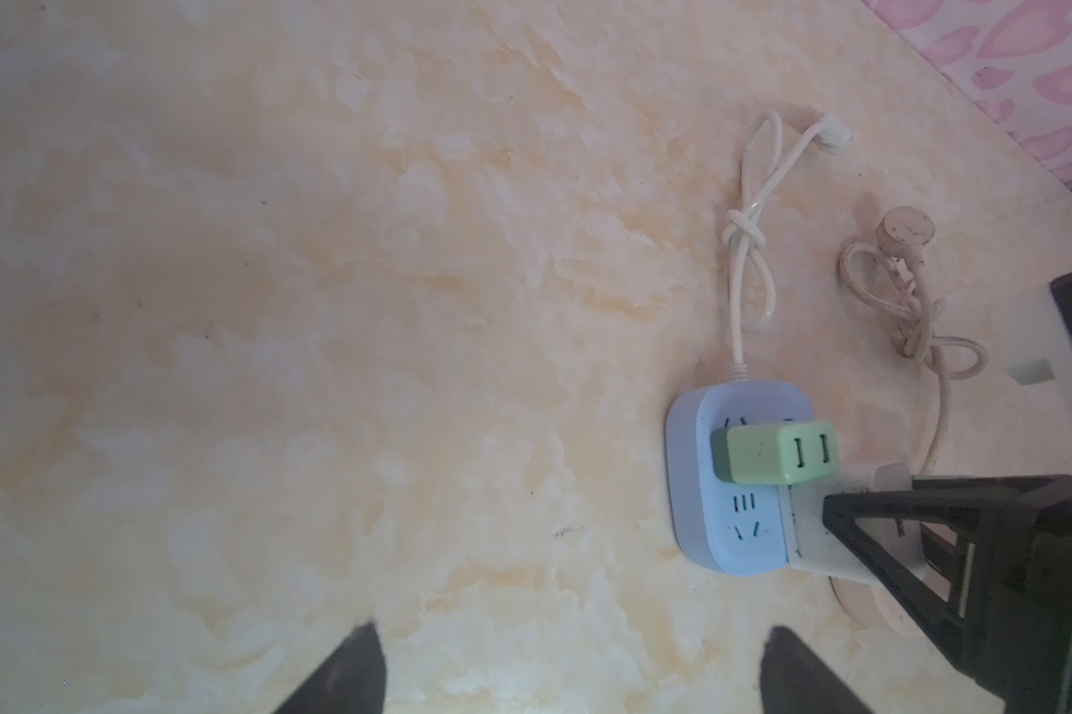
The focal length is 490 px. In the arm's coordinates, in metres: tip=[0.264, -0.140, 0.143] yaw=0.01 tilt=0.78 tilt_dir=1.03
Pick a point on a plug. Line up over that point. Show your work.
Plug: at (768, 452)
Where the gripper would land: (415, 554)
Gap right in the picture ~ 0.146 m
Gap up in the picture ~ 0.041 m
Picture right, in the arm's axes = (cos(yaw), sin(yaw)) = (cos(0.01), sin(0.01)) = (1.000, 0.010)
Picture up, in the arm's axes = (-sin(yaw), cos(yaw)) = (-0.010, 1.000)
Move = gap right * picture right + gap up * picture up = 0.146 * (1.000, 0.010) + 0.041 * (-0.010, 1.000) = (0.146, 0.042) m
Goal = tip + move = (0.264, -0.140) + (0.146, 0.042) = (0.410, -0.098) m
Distance to move = sqrt(0.146**2 + 0.042**2) = 0.152 m
Already lined up (within 0.02 m)? 0.152 >= 0.02, so no
